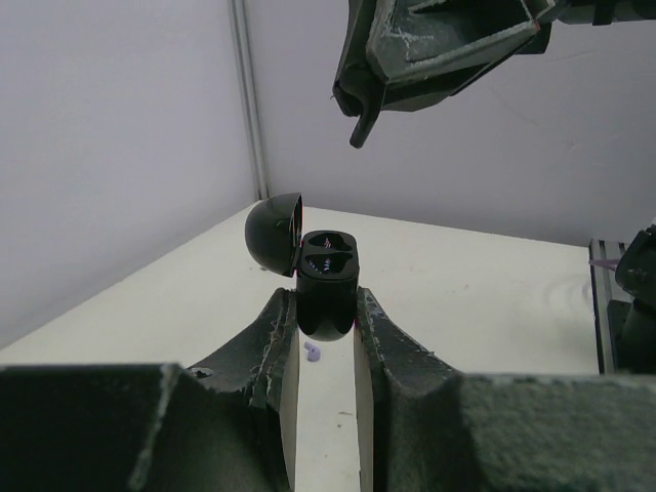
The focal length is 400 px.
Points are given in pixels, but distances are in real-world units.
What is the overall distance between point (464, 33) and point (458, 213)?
2.273 ft

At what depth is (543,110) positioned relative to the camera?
26.44 inches

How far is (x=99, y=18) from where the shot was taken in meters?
0.600

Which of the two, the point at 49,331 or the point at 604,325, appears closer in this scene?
the point at 604,325

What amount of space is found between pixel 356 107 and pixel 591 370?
0.454 m

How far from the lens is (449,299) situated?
0.578 m

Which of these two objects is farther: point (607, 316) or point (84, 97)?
point (84, 97)

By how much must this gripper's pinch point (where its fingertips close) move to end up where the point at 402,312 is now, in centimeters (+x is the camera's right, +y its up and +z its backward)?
(10.3, -6.9, -41.1)

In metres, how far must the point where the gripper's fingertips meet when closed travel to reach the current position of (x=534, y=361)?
0.409

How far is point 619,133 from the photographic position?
639mm

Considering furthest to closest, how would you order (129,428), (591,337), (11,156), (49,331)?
(49,331), (11,156), (591,337), (129,428)

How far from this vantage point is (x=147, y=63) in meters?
0.683

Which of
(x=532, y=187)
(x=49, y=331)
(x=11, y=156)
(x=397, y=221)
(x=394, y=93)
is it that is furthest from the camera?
(x=397, y=221)

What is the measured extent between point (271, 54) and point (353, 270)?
33.58 inches

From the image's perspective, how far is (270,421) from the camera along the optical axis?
70 millimetres

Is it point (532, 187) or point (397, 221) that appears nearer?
point (532, 187)

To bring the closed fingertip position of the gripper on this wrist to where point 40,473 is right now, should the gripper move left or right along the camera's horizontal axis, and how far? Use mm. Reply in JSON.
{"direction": "left", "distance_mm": 21}

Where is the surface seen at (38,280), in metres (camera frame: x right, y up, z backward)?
(-0.429, -0.045, -0.588)

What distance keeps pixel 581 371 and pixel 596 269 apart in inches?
9.88

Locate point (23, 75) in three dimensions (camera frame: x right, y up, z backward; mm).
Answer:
(-405, 232, -528)

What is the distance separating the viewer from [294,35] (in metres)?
0.812

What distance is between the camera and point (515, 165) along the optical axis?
73.0cm

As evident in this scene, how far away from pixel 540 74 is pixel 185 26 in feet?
2.073

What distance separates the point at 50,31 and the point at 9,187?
0.727ft

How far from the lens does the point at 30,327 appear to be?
1.929 ft

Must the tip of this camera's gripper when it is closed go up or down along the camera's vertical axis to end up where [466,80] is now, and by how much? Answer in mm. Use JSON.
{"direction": "up", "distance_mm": 99}

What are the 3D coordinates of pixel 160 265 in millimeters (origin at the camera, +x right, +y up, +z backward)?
(-304, -29, -724)
